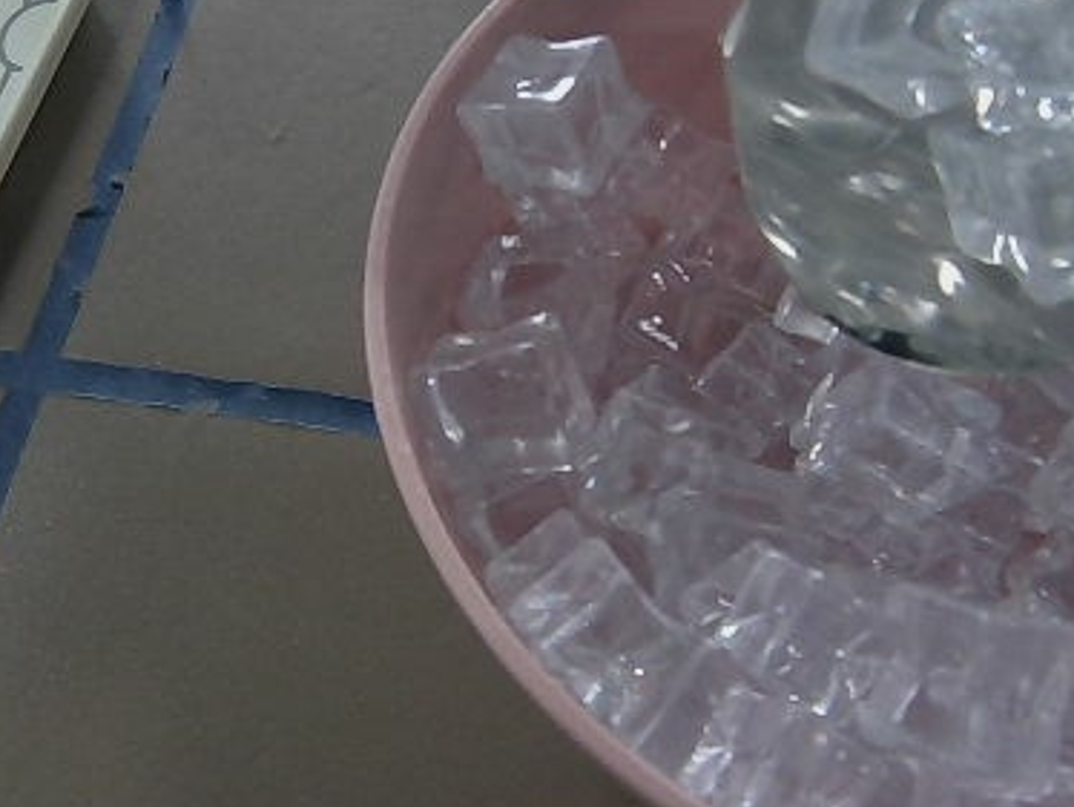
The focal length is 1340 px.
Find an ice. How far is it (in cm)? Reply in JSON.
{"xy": [555, 113], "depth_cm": 24.5}
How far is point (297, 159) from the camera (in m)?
0.354
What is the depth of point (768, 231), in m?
0.202
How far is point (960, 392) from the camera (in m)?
0.236
